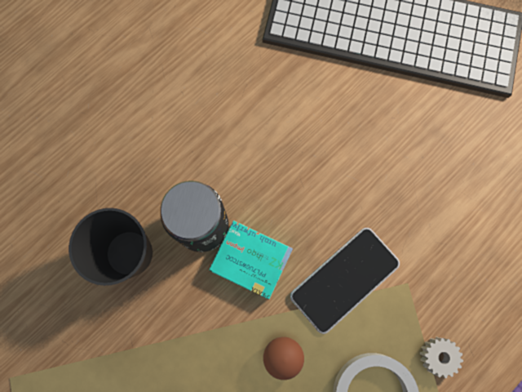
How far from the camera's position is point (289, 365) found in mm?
602

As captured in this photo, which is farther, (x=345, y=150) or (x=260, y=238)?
(x=345, y=150)

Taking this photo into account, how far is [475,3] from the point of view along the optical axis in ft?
2.415

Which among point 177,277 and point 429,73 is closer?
point 177,277

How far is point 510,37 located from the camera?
28.58 inches

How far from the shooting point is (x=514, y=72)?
0.717 m

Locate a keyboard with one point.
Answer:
(407, 37)

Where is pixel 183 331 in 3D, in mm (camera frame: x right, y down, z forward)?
(-100, 175, 658)

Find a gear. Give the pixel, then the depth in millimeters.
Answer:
(449, 357), 637 millimeters

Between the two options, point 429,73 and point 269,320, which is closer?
point 269,320

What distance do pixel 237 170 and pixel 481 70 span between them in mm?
368

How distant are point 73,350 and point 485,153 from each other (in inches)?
24.03

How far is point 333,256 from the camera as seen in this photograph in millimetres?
669

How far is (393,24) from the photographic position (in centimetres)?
72.5

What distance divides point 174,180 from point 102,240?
124mm

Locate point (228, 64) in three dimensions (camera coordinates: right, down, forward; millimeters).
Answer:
(-46, -187, 729)

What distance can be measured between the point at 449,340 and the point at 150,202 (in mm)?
424

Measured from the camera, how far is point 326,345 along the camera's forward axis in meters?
0.655

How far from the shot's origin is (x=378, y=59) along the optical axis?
2.356 ft
